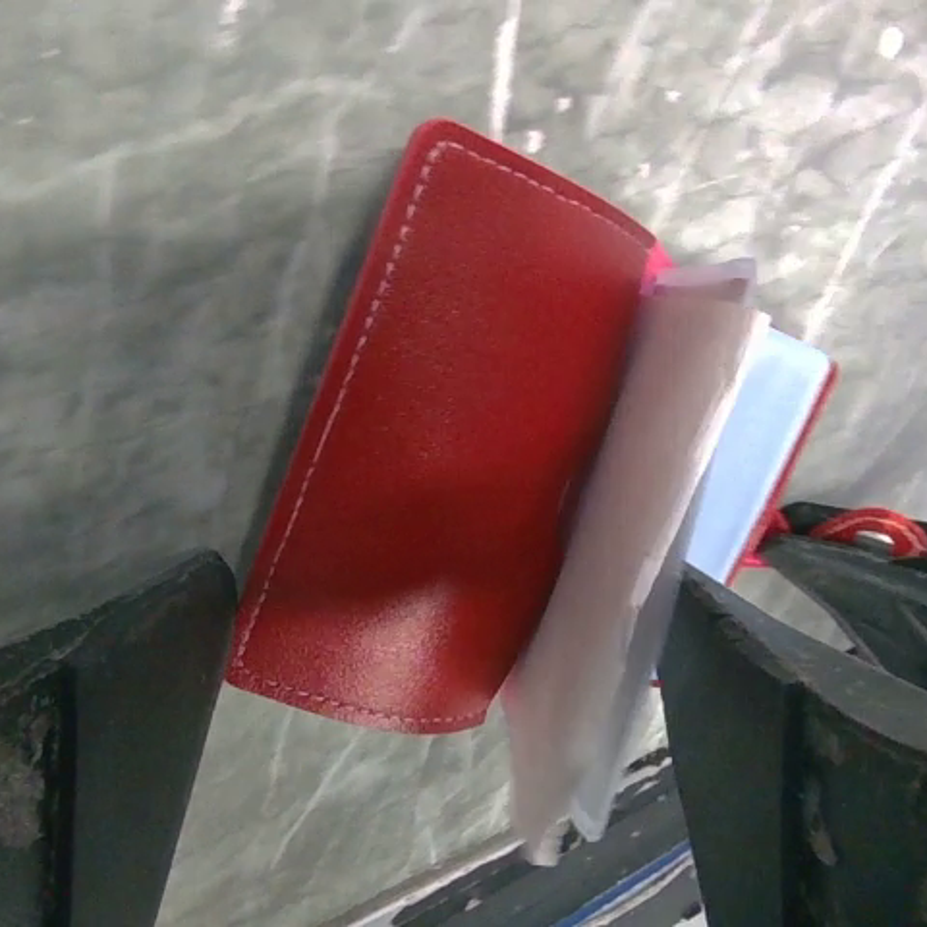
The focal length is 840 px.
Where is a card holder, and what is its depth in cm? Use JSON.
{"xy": [406, 568], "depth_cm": 14.8}
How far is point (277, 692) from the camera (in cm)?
15.0
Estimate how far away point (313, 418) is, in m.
0.137
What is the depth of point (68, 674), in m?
0.090
